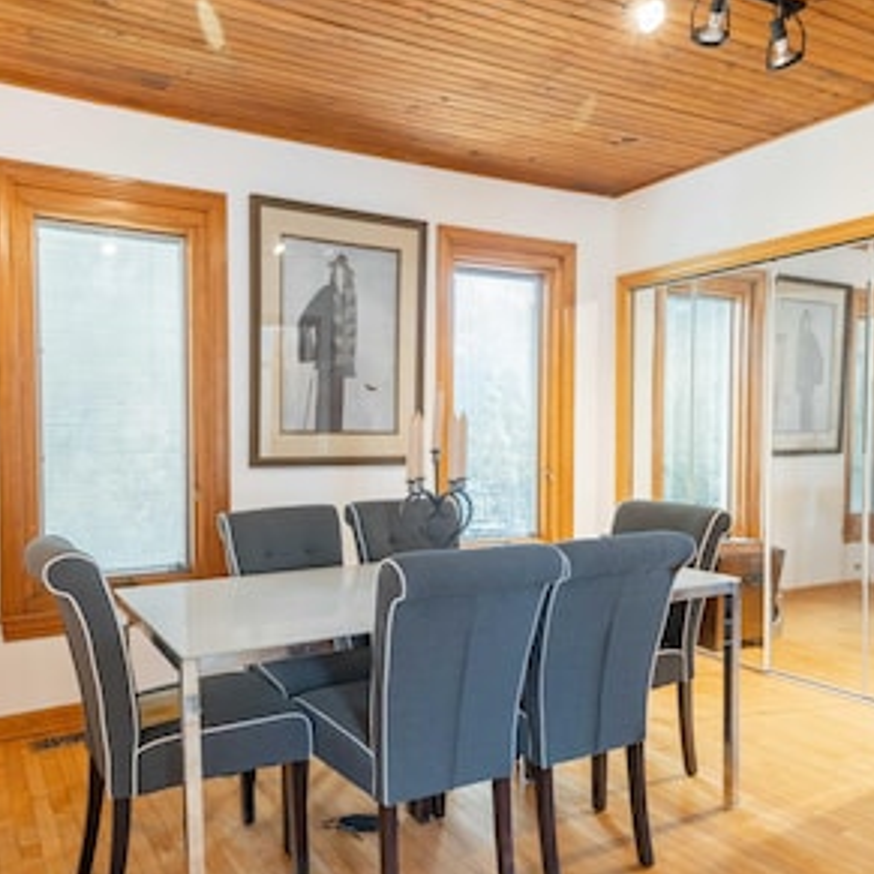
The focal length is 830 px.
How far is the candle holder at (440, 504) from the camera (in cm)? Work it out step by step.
Endpoints: (437, 449), (437, 550)
True span ≈ 37.3 cm
Span in pixels = 550 − 449 = 101 px
Depth = focal length × true span / span in pixels = 830 × 37.3 / 101 = 306.5 cm
